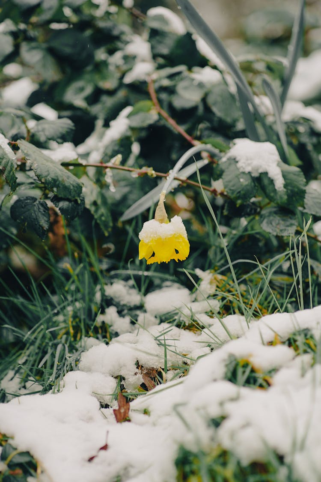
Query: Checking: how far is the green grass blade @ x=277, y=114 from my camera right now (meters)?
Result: 0.553
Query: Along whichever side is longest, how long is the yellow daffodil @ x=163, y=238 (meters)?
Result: 0.051
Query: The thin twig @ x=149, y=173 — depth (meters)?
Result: 0.513
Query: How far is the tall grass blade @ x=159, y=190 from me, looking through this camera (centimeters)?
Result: 52.5
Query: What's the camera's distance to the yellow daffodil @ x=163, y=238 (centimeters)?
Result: 42.6
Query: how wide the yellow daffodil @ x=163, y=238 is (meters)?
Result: 0.034
